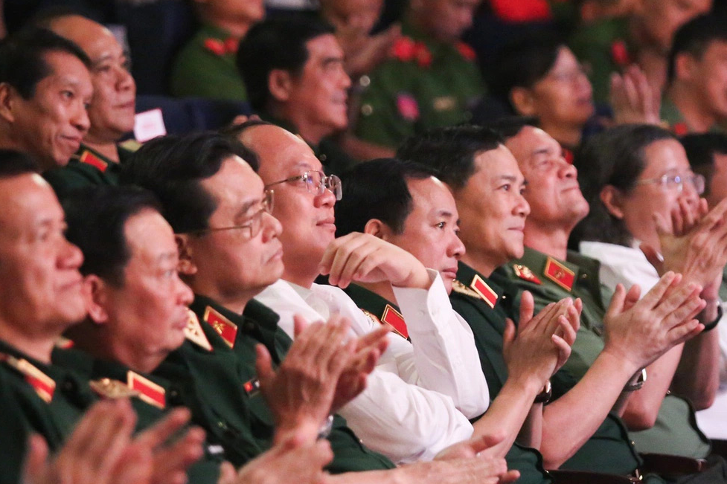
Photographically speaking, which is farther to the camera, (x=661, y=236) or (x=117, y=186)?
(x=661, y=236)

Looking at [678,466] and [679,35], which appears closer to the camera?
[678,466]

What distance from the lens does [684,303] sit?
7.08 m

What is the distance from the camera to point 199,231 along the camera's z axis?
19.7 ft

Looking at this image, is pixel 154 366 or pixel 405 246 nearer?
pixel 154 366

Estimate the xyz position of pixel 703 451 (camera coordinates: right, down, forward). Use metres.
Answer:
(0.85, 0.53, 8.21)

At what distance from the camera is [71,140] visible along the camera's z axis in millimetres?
8036

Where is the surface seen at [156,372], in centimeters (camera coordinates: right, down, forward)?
(-36, 23, 567)

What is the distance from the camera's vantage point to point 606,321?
711 centimetres

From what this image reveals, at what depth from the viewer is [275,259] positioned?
6.04 m

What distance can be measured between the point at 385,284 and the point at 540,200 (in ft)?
4.60

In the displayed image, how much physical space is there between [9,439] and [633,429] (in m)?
3.31

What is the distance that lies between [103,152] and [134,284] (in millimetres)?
3690

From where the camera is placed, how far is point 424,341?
6.72 meters

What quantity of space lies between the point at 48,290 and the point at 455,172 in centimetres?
300

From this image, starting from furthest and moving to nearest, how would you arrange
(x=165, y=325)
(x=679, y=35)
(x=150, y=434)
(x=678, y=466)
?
(x=679, y=35), (x=678, y=466), (x=165, y=325), (x=150, y=434)

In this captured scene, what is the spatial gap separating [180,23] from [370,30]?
4.67 feet

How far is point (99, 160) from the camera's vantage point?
860 cm

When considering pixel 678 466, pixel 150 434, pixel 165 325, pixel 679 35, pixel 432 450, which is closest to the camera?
pixel 150 434

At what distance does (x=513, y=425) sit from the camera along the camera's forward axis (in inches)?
257

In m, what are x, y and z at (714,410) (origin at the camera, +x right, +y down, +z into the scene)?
(0.92, 0.44, 8.55)

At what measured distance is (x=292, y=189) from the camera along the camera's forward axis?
6700mm

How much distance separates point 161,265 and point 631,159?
11.8 feet
